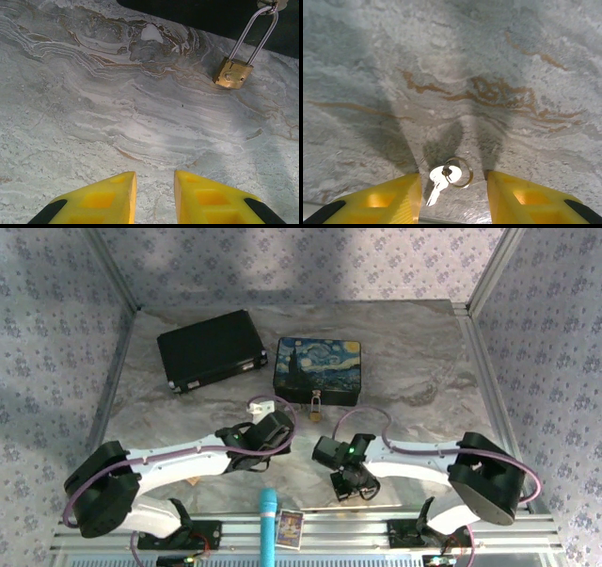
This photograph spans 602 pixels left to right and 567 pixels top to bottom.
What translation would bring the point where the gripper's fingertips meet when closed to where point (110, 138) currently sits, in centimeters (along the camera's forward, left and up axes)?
(5.7, 3.5, 1.4)

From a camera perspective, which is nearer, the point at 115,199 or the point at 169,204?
the point at 115,199

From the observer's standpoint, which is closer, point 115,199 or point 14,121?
point 115,199

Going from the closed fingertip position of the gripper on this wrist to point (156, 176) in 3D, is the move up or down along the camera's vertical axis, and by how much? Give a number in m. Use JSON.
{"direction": "down", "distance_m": 0.020}

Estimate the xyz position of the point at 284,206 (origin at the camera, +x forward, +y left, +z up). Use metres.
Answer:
(0.195, -0.143, -0.101)

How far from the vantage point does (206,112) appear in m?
0.18

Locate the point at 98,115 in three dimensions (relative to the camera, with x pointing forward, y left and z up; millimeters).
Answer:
(149, 44, -3)

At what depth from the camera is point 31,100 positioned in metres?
0.14

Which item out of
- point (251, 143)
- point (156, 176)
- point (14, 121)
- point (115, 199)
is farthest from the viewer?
point (251, 143)

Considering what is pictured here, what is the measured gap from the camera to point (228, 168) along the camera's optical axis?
7.07 inches

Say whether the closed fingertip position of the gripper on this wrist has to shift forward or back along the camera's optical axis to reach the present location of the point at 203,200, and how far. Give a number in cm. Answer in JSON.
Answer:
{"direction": "back", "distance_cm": 2.3}

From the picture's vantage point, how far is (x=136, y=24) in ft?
0.55

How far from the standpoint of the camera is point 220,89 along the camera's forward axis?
0.19 metres

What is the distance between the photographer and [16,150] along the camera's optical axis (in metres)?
0.13

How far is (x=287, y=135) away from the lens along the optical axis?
0.21 meters

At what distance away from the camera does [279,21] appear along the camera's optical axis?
0.16 meters

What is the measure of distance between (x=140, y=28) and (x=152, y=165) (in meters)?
0.12

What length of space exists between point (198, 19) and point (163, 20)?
0.107 ft

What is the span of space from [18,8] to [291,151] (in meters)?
0.30

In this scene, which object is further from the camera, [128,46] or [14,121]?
[128,46]

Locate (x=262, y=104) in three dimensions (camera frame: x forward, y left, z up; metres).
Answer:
(0.202, -0.124, 0.008)

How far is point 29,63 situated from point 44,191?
3.81 inches

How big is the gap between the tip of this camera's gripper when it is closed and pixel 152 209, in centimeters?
7.6

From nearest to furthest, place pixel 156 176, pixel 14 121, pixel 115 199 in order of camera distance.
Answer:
pixel 115 199 < pixel 14 121 < pixel 156 176

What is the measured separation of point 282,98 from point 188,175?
0.635 feet

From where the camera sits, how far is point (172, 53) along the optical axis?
0.18 m

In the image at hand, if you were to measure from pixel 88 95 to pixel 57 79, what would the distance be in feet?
0.09
